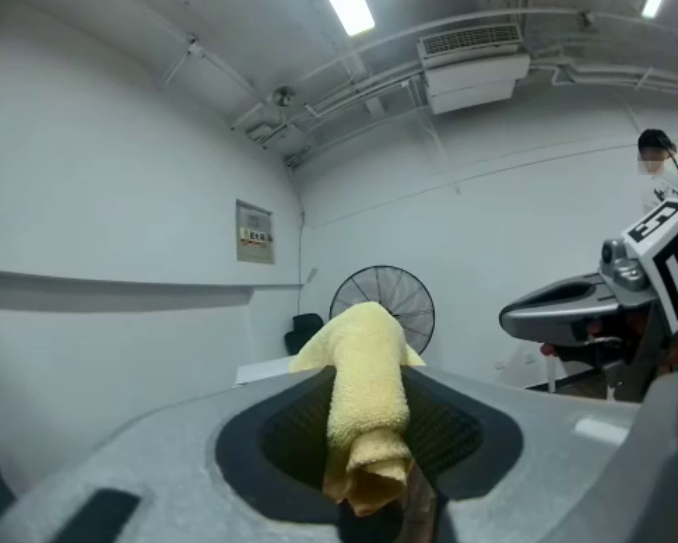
Query: Report the depth value at the cloth located at (366, 393).
Result: ~0.08 m
Query: checking depth order, the spot at pixel (382, 287) or the spot at pixel (326, 129) nearer the camera?
Result: the spot at pixel (382, 287)
Query: Estimate, in the real 3D scene, the distance from the cloth located at (366, 393) to the spot at pixel (318, 319).
Result: ~2.13 m
Query: How far off is the spot at pixel (318, 319) from whoever took this picture?
Result: ~2.15 m
Query: Given the spot at pixel (271, 160) and the spot at pixel (214, 220), return the one closer to the camera.
Result: the spot at pixel (214, 220)
